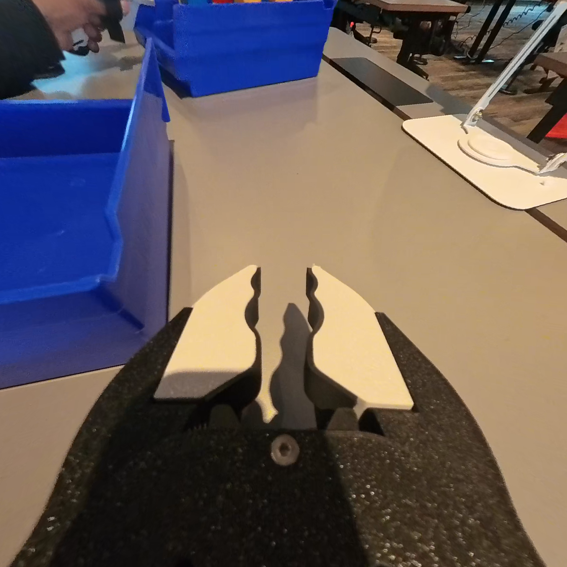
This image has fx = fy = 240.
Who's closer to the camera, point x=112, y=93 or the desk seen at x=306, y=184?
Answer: desk seen at x=306, y=184
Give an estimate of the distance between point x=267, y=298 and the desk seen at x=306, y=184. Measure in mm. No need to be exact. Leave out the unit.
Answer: 164
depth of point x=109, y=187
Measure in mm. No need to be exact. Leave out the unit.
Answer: 255
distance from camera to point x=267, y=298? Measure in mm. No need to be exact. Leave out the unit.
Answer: 197
